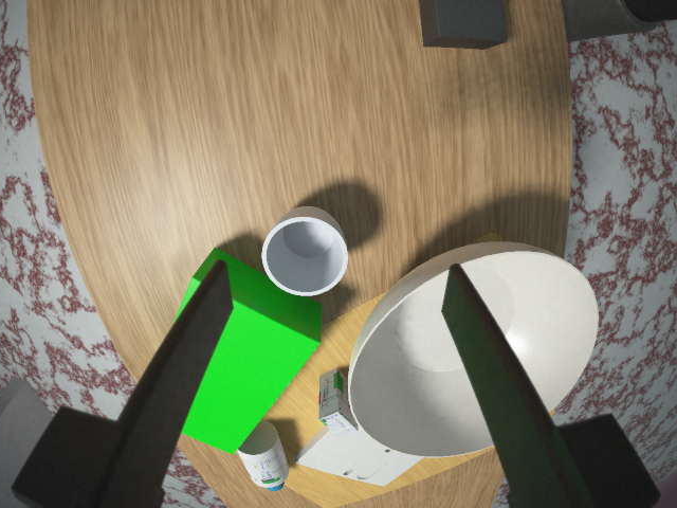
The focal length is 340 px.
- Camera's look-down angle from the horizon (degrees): 66
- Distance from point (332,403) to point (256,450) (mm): 134
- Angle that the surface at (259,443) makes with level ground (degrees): 90
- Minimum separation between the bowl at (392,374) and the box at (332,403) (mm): 21
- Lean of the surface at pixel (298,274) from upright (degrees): 6
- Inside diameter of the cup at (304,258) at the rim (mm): 59
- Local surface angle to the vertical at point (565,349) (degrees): 21
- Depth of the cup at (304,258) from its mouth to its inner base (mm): 52
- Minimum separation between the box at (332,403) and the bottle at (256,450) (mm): 92
